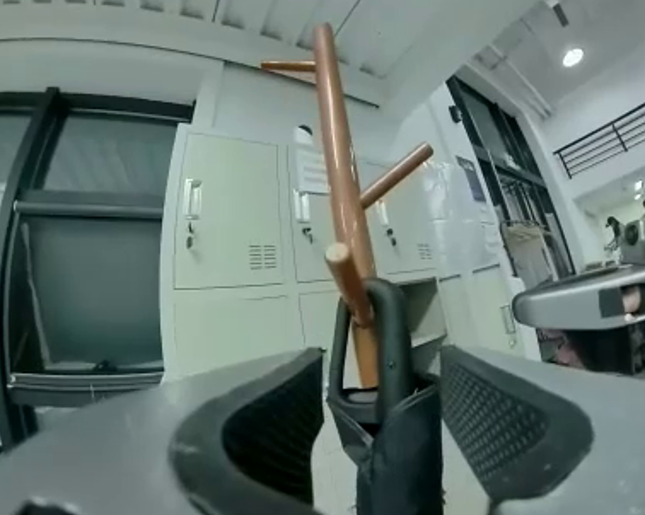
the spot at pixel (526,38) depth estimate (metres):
2.80
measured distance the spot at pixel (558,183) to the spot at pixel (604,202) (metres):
1.67
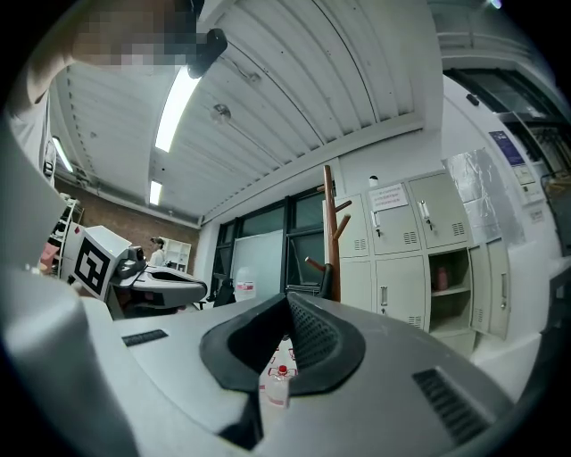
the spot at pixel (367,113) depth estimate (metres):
1.14
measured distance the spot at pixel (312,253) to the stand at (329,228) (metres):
1.53
